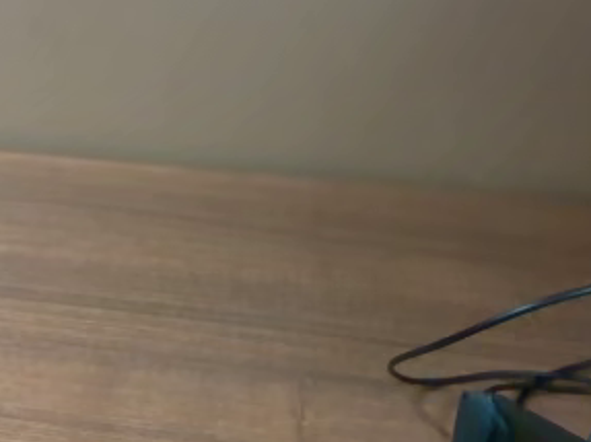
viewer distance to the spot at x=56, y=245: 47 cm
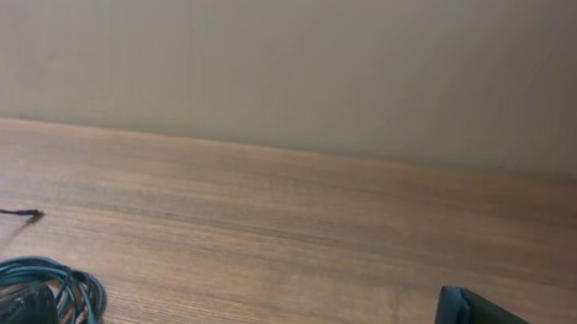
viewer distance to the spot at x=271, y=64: 59 cm
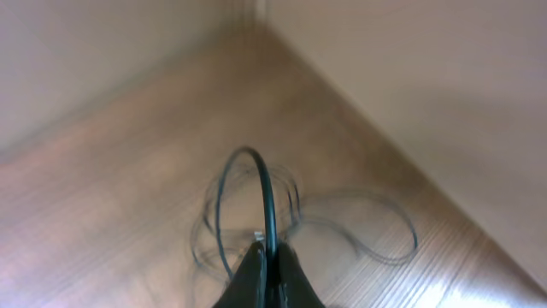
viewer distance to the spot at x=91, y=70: 46 cm
